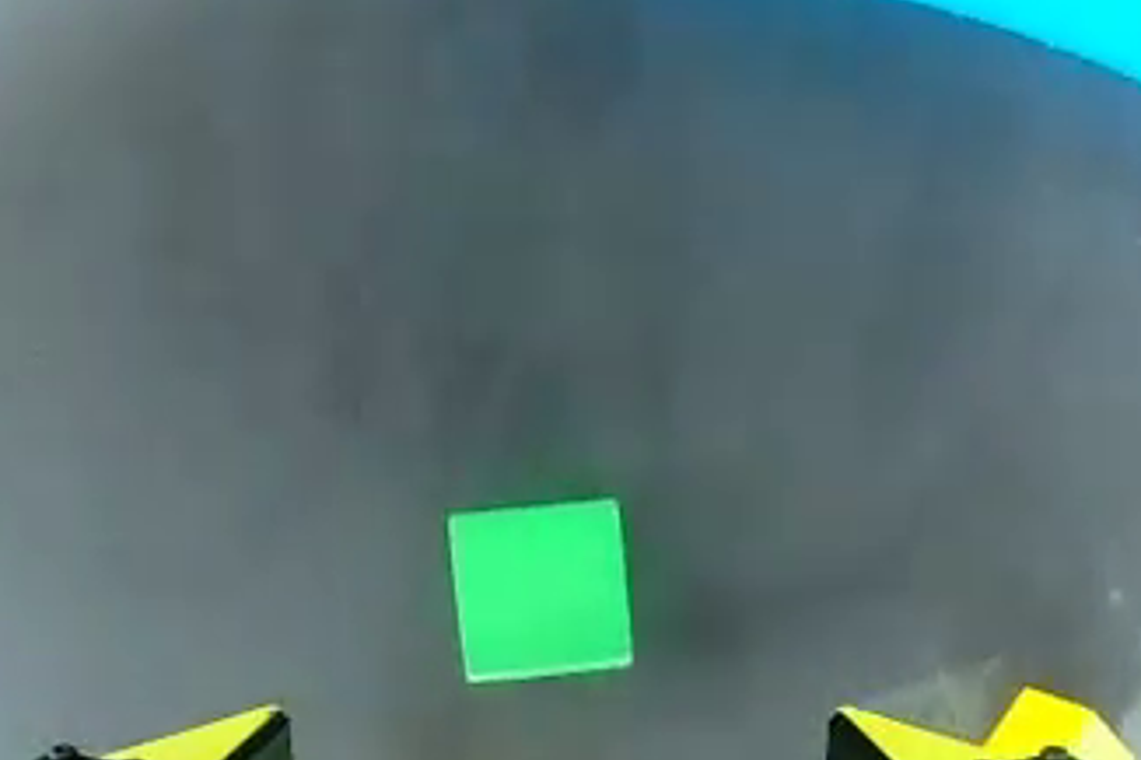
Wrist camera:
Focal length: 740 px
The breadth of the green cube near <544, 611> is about 29 millimetres.
